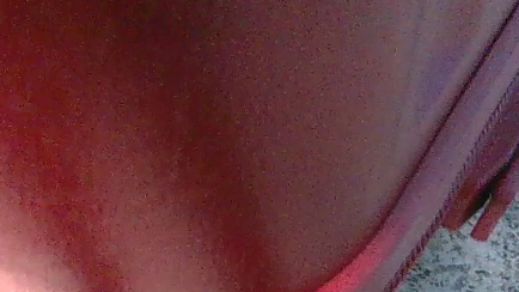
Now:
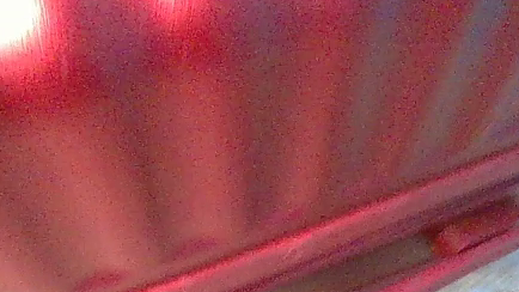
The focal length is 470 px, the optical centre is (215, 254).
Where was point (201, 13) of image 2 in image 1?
out of view
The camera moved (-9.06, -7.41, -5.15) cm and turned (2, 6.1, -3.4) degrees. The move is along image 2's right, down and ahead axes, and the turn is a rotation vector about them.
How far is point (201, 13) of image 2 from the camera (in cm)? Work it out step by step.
Same point in image 1: out of view, so can't triangulate
Depth ≈ 9.4 cm
